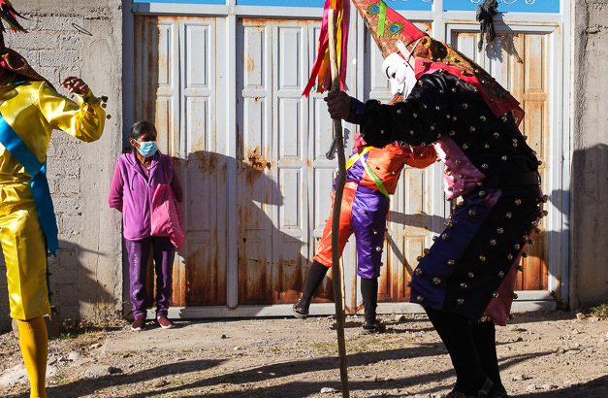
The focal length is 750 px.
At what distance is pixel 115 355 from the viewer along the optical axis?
559 centimetres

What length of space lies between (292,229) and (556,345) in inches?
98.3

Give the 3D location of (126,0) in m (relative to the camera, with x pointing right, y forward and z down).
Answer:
(-1.51, 6.47, -1.70)

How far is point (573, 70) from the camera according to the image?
21.6 ft

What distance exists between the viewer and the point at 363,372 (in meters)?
4.75

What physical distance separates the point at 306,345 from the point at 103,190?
224 cm

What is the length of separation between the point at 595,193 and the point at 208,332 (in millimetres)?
3656

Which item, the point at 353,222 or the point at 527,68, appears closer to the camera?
the point at 353,222

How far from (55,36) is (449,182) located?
4084mm

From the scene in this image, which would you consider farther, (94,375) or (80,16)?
(80,16)

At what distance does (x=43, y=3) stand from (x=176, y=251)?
7.75ft

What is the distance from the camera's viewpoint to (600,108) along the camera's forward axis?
6615 mm

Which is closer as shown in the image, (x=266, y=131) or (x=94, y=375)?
(x=94, y=375)

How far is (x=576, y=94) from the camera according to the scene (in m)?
6.58

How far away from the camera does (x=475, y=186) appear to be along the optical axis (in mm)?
3223

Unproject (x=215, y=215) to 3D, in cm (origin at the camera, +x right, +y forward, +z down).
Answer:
(-77, 665, 15)

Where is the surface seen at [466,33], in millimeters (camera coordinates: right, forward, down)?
(1491, 6700, -1514)

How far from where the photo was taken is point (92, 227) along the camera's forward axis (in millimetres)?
6492

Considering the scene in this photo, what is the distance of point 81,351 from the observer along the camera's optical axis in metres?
5.82

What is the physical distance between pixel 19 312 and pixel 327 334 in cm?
266

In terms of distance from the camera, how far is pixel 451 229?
3.26m
